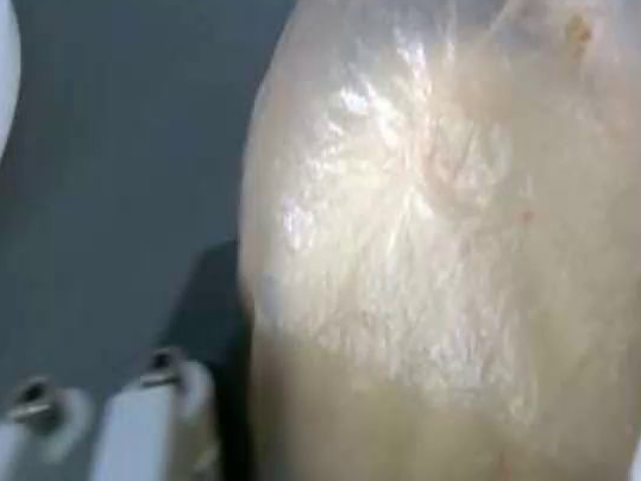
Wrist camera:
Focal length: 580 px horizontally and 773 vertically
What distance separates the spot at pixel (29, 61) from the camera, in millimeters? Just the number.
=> 181
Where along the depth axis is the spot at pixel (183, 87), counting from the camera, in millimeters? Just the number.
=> 165
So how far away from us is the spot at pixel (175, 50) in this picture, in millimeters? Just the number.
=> 173
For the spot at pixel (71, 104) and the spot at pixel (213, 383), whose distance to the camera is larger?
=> spot at pixel (71, 104)
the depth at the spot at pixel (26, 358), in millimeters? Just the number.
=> 132
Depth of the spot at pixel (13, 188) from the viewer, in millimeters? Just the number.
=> 157
